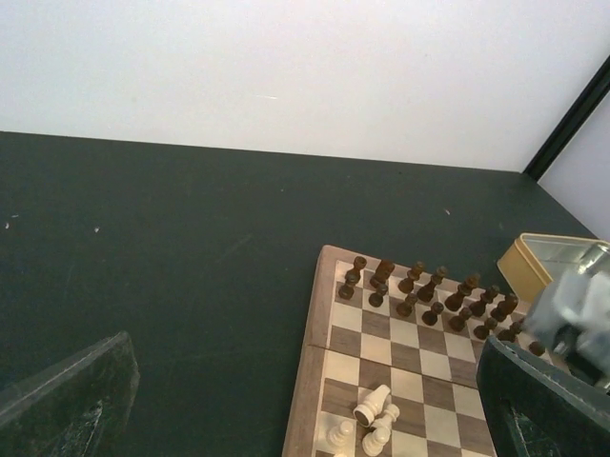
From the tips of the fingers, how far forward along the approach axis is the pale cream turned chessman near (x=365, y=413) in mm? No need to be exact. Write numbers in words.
one hundred thirty-three millimetres
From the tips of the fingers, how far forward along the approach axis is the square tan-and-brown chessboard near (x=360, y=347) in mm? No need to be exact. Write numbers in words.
two hundred three millimetres
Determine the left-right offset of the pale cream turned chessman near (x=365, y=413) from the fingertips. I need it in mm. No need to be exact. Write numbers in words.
forty-four millimetres right
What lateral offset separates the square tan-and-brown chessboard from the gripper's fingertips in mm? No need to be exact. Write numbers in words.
forty-eight millimetres right
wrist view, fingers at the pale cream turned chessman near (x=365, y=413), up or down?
down
